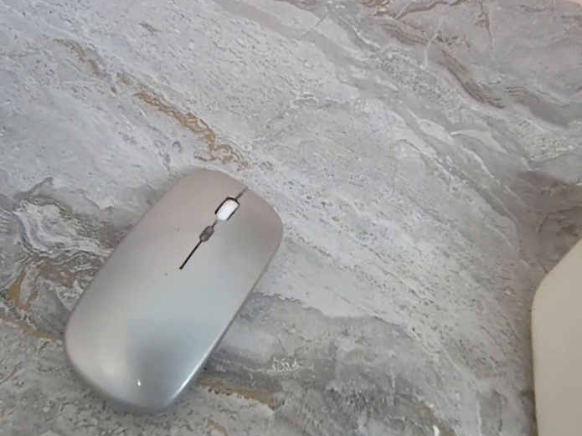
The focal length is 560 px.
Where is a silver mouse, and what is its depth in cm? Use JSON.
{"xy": [167, 293], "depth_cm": 22.1}
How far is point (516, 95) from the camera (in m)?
0.381
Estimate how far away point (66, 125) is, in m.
0.281
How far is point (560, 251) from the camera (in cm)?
31.8
